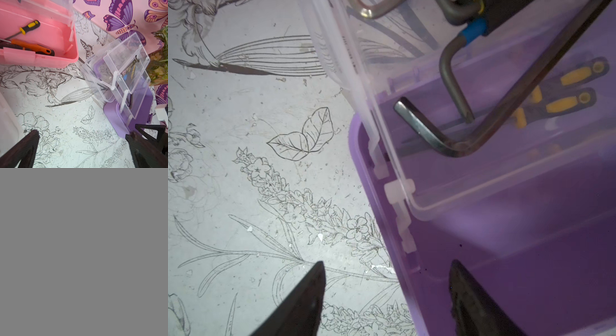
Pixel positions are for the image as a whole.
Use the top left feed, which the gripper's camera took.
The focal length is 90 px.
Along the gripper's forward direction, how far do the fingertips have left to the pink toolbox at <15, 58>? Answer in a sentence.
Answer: The pink toolbox at <15, 58> lies ahead of the gripper tips, along the gripper axis, by 0.110 m.
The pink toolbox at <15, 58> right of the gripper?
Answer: Nope.
